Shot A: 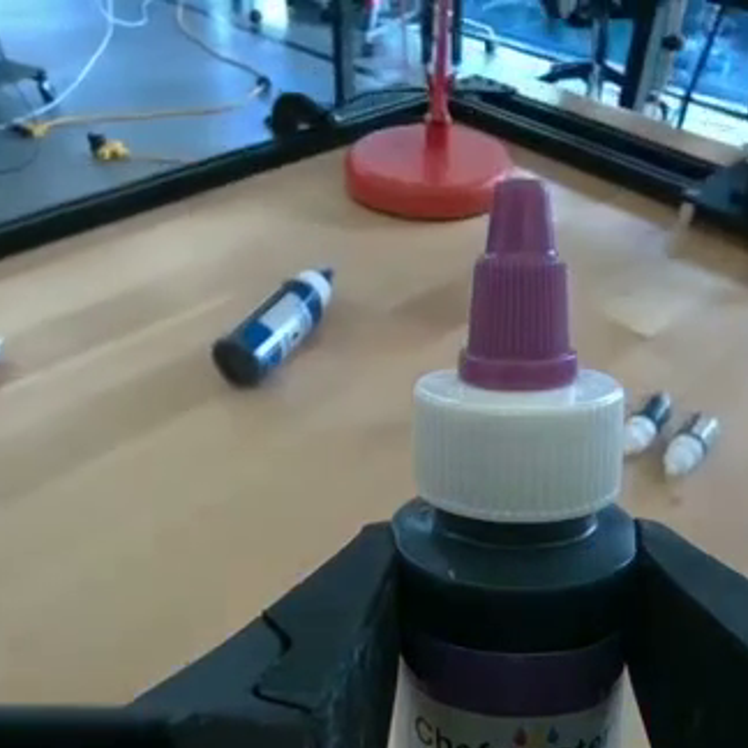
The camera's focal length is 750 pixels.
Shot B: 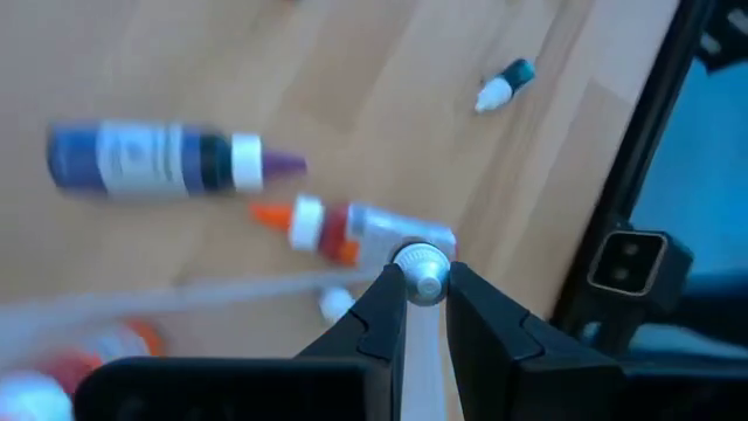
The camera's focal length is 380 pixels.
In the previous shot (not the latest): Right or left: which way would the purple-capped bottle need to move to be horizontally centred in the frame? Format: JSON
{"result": "left"}
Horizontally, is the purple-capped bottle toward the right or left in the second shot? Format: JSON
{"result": "left"}
